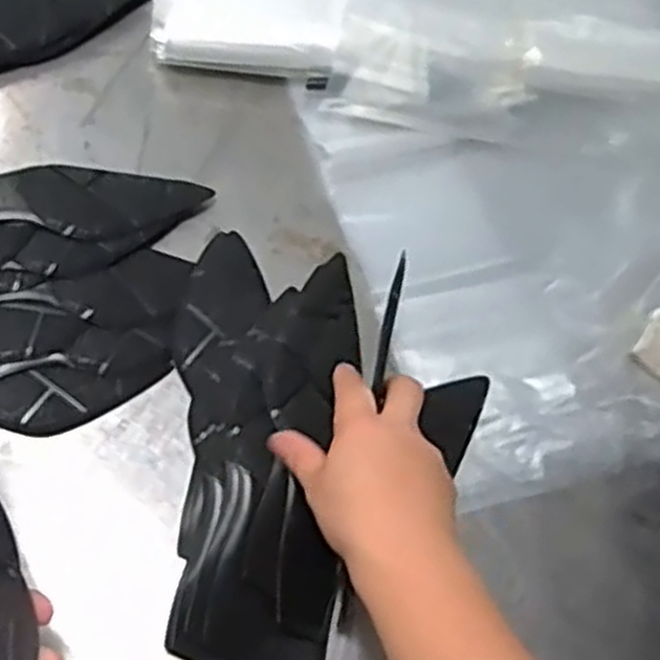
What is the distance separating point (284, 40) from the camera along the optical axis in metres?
0.640

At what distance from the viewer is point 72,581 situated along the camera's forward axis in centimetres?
48.4

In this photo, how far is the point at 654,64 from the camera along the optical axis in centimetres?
69.4

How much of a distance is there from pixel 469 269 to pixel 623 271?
107 millimetres

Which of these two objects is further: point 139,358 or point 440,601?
point 139,358

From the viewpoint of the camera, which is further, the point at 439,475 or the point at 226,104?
the point at 226,104

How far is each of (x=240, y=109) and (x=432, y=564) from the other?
394mm

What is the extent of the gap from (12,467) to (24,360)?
7.2 centimetres

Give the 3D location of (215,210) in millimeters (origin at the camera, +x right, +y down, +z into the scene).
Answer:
(-89, -90, 615)

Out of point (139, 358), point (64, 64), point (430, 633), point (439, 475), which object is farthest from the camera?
point (64, 64)

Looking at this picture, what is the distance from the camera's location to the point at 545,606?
0.548 meters

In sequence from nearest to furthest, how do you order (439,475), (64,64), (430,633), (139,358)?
(430,633) → (439,475) → (139,358) → (64,64)

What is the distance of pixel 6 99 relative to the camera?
609mm

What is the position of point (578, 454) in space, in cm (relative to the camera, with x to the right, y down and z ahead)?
(15.7, 8.3, 59.3)

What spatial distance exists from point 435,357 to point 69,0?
0.401m

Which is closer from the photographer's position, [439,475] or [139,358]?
[439,475]

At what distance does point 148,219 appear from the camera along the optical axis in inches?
22.76

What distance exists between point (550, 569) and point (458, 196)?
274 mm

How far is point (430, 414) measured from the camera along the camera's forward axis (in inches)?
23.03

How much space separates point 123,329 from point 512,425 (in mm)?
272

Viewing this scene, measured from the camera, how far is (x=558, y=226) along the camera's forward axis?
66.0 centimetres

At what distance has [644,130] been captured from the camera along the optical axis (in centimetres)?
68.0

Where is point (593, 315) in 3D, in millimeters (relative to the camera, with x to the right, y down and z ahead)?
(176, -9, 635)
